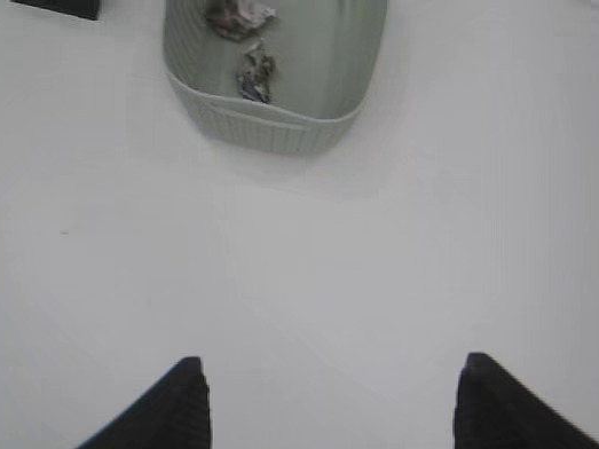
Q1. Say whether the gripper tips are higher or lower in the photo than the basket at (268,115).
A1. In the photo, the gripper tips appear lower than the basket at (268,115).

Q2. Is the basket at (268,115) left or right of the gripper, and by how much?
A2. 3.8 cm to the left or so.

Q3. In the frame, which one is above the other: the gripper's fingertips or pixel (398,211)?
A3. Pixel (398,211) appears above the gripper's fingertips in the frame.

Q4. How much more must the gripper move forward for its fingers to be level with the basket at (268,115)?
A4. 30.0 cm in the pointing direction.

